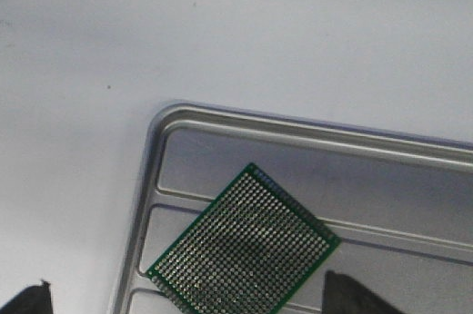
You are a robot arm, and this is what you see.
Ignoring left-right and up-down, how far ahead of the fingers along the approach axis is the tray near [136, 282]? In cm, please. 9.3
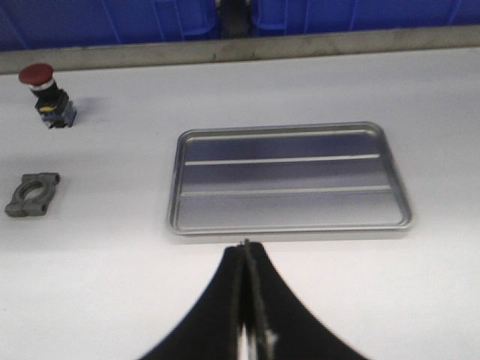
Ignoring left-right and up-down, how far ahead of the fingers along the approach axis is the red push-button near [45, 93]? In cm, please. 33.6
